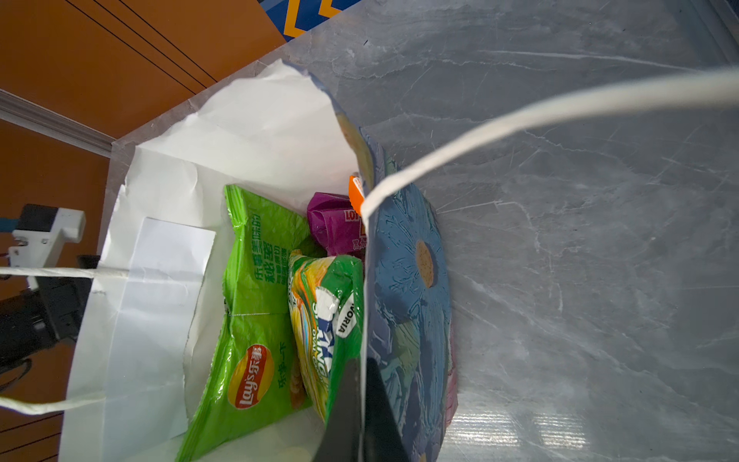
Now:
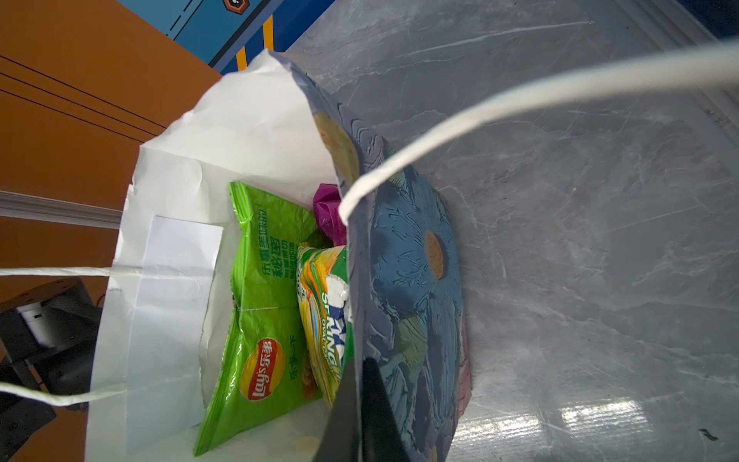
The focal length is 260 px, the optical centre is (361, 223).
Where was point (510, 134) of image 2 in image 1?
[593, 166]
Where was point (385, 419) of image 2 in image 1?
on the gripper
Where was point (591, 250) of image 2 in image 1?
[660, 303]
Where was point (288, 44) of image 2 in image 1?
[349, 1]
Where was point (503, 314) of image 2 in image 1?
[552, 346]
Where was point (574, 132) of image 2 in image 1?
[664, 181]
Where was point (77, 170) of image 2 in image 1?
[67, 75]
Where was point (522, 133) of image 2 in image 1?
[606, 167]
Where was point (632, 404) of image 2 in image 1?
out of view
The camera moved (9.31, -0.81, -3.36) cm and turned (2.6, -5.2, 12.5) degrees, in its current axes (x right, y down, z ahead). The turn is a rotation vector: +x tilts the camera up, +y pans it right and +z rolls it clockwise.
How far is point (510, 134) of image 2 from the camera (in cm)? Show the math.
Match in image 1: (593, 166)
Lens distortion: small
Corrected for the turn = (593, 166) rotated by (-2.6, 5.2, -12.5) degrees = (617, 119)
Disparity in x = 617 - 510 = 107 px
Pixels from centre = 617 - 361 = 256 px
Depth = (focal length × move right - pixels from centre × move ahead) / disparity = (260 × 9.31 - 256 × (-3.36)) / 107 = (2420.6 - (-860.16)) / 107 = 3280.76 / 107 = 30.7 cm
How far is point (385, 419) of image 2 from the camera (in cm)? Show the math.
Match in image 1: it moves with the camera, so can't triangulate
Depth ≈ 6.6 cm
